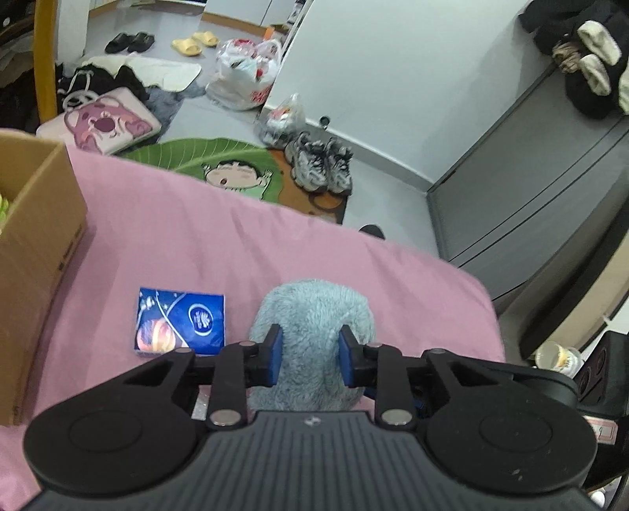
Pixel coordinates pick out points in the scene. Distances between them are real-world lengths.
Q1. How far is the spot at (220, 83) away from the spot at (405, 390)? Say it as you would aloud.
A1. forty-nine inches

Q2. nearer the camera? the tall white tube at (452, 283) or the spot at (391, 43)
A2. not visible

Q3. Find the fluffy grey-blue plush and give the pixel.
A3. (313, 311)

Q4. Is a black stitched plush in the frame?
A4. no

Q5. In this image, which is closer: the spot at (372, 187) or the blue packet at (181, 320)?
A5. the blue packet at (181, 320)

